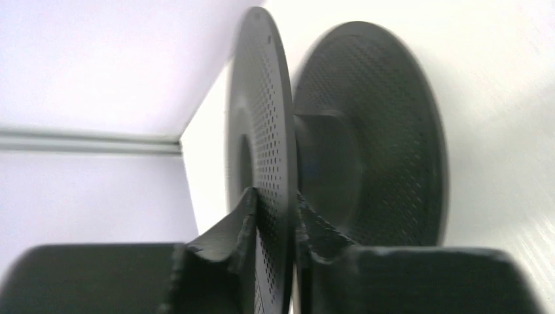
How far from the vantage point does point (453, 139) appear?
0.574ft

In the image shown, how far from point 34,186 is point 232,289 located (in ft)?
1.712

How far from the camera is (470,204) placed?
0.547ft

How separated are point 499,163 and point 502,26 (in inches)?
3.03

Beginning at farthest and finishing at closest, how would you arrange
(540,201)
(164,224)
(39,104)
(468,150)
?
(164,224) > (39,104) > (468,150) > (540,201)

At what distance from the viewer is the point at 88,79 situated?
0.404 metres

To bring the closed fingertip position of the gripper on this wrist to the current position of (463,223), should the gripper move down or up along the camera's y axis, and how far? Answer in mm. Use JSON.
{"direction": "down", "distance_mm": 20}

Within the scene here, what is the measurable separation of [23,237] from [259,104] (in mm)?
448

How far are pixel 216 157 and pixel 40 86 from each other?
261mm

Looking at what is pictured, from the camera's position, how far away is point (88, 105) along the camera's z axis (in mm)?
441

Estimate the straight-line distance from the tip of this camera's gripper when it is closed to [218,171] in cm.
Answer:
28.1

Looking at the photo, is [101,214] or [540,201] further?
[101,214]

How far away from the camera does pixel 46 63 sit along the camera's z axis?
368mm

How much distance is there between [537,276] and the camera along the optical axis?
0.472ft

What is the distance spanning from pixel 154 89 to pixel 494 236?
18.11 inches

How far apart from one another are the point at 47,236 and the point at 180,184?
0.706 ft

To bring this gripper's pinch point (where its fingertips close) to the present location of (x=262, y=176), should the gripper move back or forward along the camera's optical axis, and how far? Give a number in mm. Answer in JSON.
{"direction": "back", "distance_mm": 23}

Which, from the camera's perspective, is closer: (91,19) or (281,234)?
(281,234)

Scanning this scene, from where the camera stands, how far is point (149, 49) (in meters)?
0.387

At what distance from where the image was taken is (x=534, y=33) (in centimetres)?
14.7

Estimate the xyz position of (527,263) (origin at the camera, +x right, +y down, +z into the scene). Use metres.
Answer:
(0.129, 0.054, 0.147)

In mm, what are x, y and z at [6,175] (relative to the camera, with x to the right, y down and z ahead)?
(-405, 23, 412)

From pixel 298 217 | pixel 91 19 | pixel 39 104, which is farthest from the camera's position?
pixel 39 104

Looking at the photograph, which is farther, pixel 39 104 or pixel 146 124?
pixel 146 124

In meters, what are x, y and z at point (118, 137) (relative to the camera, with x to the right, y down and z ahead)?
(-0.299, -0.041, 0.516)

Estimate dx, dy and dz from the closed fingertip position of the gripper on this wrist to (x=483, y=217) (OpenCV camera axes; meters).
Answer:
(0.118, 0.015, 0.012)

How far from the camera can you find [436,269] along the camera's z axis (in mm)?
31
